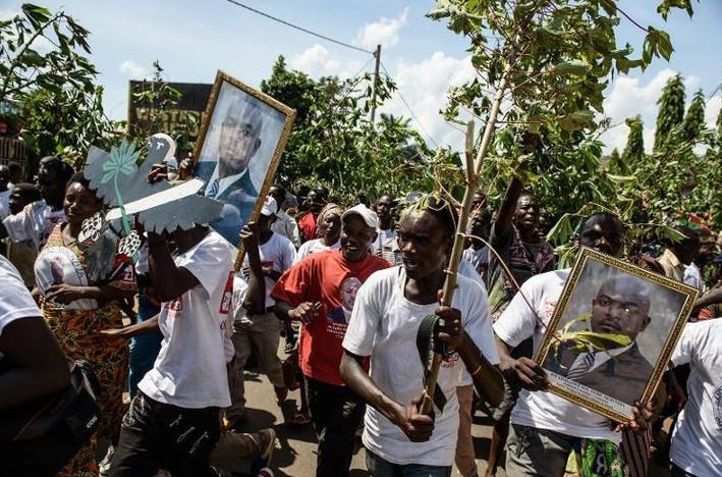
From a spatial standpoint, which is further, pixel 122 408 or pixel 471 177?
pixel 122 408

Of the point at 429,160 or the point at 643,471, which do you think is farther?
the point at 643,471

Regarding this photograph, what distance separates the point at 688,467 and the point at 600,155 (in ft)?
6.35

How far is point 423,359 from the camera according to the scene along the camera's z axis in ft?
7.44

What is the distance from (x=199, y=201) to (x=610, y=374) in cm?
195

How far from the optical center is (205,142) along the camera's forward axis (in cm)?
381

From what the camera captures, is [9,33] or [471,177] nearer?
[471,177]

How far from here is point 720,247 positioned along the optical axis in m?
8.33

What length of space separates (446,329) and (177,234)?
4.96ft

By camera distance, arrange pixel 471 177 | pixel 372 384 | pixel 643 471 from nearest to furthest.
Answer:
pixel 471 177
pixel 372 384
pixel 643 471

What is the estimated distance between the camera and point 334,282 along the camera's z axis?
147 inches

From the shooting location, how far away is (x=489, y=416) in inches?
230

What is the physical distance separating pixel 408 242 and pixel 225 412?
2913 millimetres

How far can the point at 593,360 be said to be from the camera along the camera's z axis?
282 centimetres

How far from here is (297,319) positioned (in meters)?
3.60

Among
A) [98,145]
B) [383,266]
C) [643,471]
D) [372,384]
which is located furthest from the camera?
[98,145]

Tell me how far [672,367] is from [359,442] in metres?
2.66

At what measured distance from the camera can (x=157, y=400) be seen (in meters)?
2.96

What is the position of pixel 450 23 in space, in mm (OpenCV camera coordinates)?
(266, -636, 1846)

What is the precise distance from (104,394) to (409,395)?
2.23 meters

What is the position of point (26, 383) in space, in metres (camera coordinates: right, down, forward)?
(-0.97, 0.42, 1.81)

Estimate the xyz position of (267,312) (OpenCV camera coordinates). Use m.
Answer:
(-0.78, 0.61, 5.17)

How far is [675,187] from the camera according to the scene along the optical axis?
21.8 feet
